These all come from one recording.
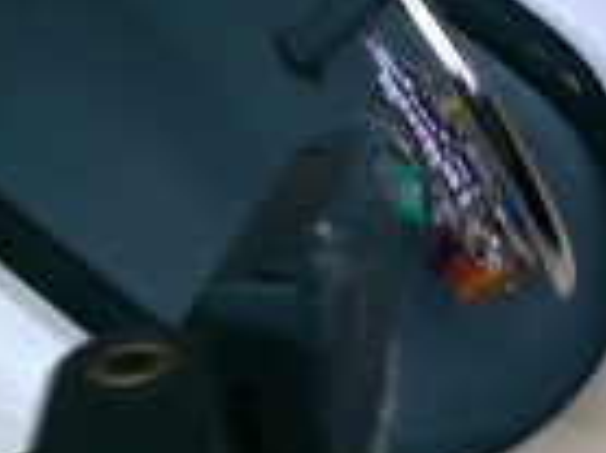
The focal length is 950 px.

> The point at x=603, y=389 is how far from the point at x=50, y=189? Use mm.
That's roughly 191 millimetres.
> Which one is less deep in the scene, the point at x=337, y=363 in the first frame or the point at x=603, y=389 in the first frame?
The point at x=337, y=363 in the first frame, by the look of it.
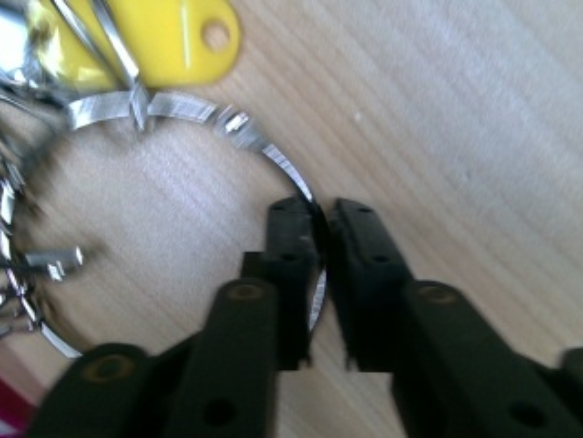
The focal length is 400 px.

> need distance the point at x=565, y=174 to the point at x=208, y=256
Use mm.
About 97 millimetres, straight-line.
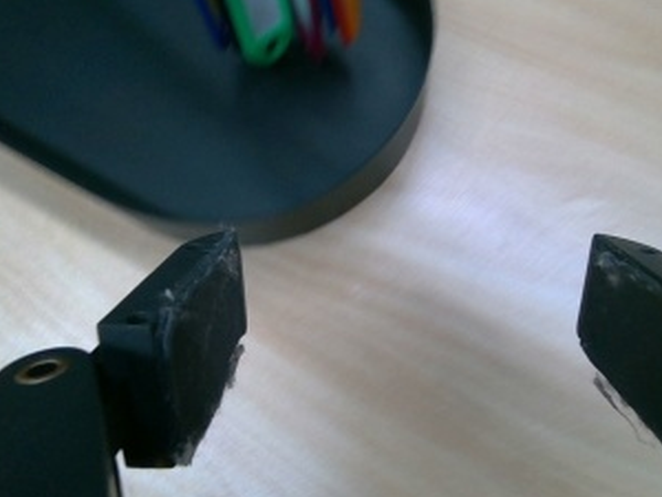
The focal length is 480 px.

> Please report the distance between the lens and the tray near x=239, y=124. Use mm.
197 millimetres or so.
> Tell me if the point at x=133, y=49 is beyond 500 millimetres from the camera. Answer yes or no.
No
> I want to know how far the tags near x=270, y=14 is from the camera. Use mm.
The depth is 171 millimetres.
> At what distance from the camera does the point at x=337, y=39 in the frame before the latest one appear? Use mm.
It's 95 millimetres away.
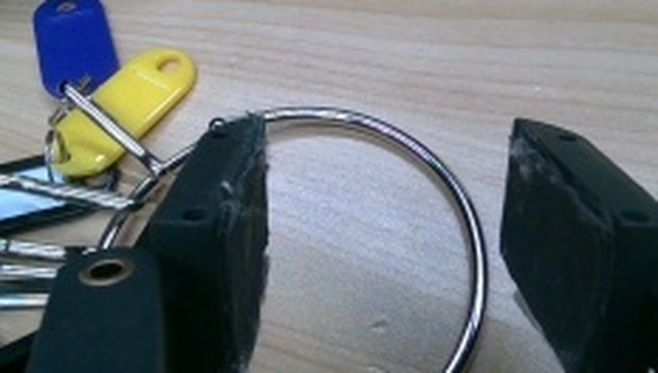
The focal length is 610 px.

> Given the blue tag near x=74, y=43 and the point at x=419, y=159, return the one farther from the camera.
I think the blue tag near x=74, y=43.
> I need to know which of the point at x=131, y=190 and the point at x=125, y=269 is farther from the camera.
I think the point at x=131, y=190.
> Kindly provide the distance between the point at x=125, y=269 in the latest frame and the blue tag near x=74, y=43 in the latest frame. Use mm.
Roughly 131 millimetres.
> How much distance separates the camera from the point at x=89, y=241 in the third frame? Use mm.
Looks like 192 millimetres.
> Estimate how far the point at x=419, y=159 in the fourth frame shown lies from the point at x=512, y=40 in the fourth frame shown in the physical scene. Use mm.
Roughly 45 millimetres.
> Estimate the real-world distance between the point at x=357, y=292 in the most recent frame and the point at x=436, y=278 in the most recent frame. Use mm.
Straight line: 17 millimetres.
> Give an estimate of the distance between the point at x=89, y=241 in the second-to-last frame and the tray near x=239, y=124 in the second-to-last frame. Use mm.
Best guess: 73 millimetres.
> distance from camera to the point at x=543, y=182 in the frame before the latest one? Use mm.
177 millimetres or so.
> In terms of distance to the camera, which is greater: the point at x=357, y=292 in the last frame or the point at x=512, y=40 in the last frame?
The point at x=512, y=40 in the last frame is farther.
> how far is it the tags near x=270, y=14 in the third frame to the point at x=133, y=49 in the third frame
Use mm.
I get 77 millimetres.
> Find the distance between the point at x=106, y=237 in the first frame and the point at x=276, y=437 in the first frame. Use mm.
256 millimetres or so.
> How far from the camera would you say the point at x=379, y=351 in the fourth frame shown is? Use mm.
It's roughly 125 millimetres from the lens.
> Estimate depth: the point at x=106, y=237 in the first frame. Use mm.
Roughly 328 millimetres.
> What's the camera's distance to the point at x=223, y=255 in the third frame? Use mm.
It's roughly 92 millimetres from the lens.
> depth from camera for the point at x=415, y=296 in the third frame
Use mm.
Maybe 171 millimetres.
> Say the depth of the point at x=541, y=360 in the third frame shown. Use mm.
The point at x=541, y=360 in the third frame shown sits about 160 millimetres away.
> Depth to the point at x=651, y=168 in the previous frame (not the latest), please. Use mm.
It's roughly 173 millimetres from the lens.
